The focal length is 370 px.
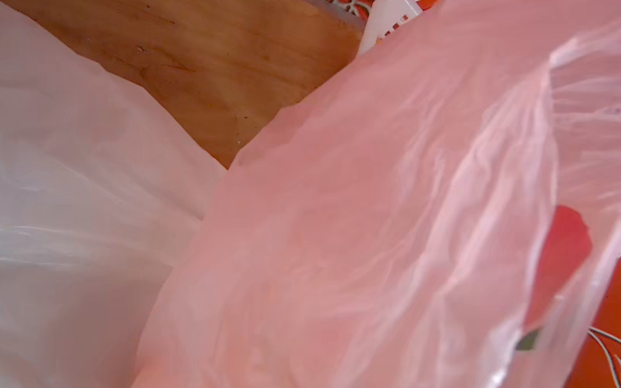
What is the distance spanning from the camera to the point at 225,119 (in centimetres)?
40.6

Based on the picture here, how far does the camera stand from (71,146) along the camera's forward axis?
0.772 ft

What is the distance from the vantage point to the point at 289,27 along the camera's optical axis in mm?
487

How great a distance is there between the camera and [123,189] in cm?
25.8

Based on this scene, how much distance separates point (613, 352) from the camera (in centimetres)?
64.5

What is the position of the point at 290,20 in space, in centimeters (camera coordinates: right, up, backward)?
(-2.1, 20.0, -49.2)

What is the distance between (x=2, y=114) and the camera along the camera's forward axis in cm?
21.7

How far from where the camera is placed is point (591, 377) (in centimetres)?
66.9

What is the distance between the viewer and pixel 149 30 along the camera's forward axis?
38.4cm

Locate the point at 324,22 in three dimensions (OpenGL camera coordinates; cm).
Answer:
(2.3, 21.3, -52.8)

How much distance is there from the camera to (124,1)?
376mm
